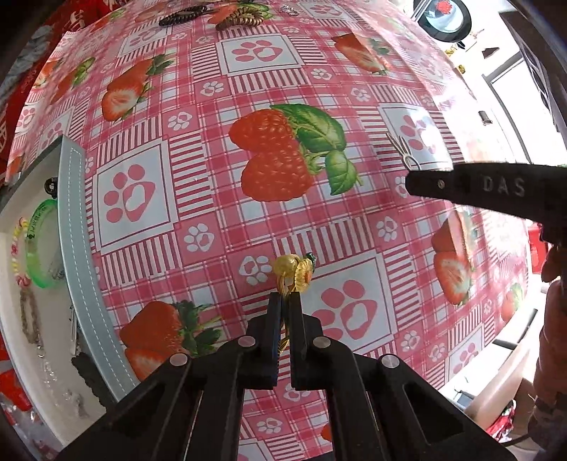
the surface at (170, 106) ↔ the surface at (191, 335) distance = 0.173 m
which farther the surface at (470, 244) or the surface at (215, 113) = the surface at (470, 244)
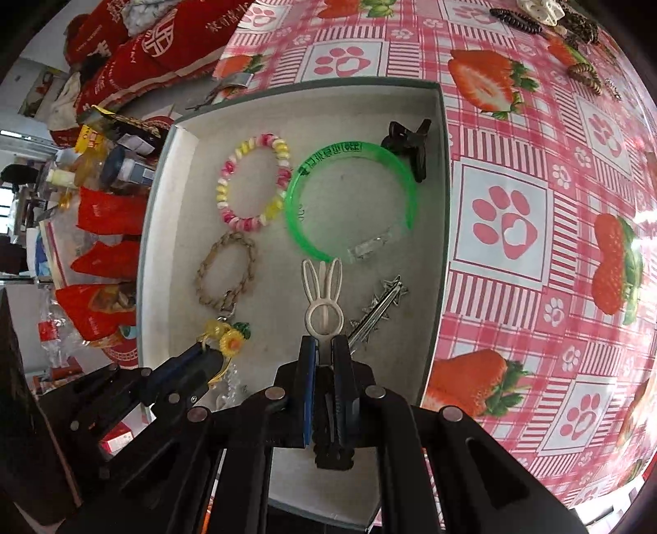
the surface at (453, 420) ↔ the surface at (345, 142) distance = 0.145 m
